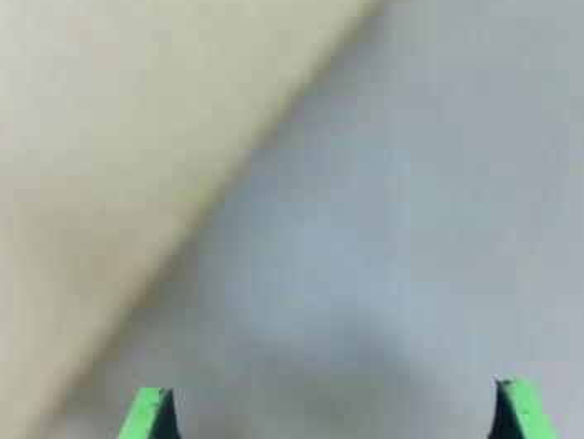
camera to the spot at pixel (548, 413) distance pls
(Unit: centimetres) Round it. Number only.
26

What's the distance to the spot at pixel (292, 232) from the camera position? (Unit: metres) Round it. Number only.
0.25

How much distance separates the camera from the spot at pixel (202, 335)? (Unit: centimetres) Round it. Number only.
24

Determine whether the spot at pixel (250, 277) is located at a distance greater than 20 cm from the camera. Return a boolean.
True

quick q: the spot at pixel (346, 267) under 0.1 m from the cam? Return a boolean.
False

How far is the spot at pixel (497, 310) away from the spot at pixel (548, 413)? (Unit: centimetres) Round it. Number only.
6

